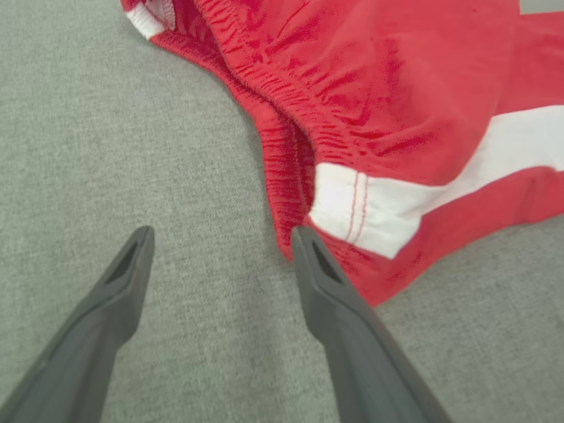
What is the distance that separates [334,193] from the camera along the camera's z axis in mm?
124

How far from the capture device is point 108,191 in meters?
0.130

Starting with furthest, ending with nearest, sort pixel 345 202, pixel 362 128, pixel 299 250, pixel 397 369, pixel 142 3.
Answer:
pixel 142 3 > pixel 362 128 > pixel 345 202 > pixel 299 250 > pixel 397 369

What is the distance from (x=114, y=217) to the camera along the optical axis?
0.125 meters

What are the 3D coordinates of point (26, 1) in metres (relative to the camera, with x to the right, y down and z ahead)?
(-0.158, -0.132, 0.188)

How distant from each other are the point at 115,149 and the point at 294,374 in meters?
0.112

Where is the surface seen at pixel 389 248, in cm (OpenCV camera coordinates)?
(3.5, 1.2, 12.5)

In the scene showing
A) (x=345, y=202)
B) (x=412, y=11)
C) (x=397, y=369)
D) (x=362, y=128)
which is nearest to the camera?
(x=397, y=369)

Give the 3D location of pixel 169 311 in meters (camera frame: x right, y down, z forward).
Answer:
(-0.038, 0.034, 0.115)

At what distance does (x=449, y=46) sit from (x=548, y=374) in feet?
0.512

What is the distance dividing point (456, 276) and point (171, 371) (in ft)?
0.377

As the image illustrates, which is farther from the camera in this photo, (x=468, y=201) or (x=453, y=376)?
(x=468, y=201)

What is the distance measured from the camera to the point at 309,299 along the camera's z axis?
0.288 feet

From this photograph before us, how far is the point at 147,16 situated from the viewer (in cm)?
17.7

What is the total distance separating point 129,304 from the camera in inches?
2.97

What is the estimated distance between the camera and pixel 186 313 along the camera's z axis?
0.117 metres

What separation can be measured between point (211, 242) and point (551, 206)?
16.0 cm

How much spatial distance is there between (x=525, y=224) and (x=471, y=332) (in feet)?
0.210

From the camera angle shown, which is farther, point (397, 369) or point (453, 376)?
point (453, 376)

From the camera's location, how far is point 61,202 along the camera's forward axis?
123 millimetres

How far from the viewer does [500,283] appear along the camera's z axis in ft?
0.516

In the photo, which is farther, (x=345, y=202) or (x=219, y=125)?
(x=219, y=125)

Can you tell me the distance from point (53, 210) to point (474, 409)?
166 mm
